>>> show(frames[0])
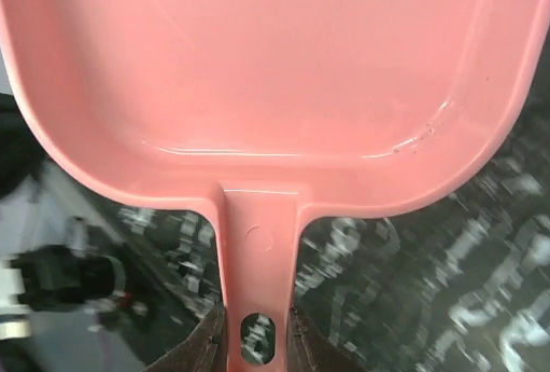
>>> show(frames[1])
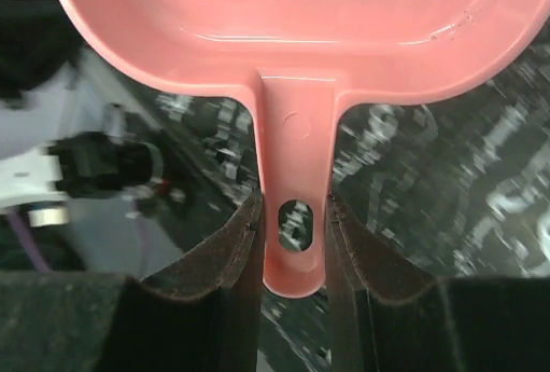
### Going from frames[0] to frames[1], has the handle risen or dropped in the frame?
risen

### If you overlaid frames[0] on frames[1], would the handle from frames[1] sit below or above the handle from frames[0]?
above

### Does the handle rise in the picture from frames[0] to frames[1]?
yes

